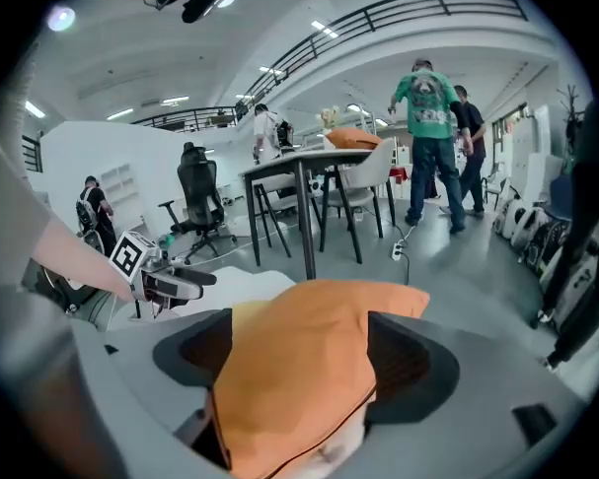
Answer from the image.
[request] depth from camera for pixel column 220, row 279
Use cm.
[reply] Roughly 66.1 centimeters
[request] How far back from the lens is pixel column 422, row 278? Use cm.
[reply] Roughly 72.2 centimeters
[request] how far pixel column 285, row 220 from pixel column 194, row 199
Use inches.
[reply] Roughly 47.9 inches
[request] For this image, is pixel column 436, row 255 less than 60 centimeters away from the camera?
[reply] No
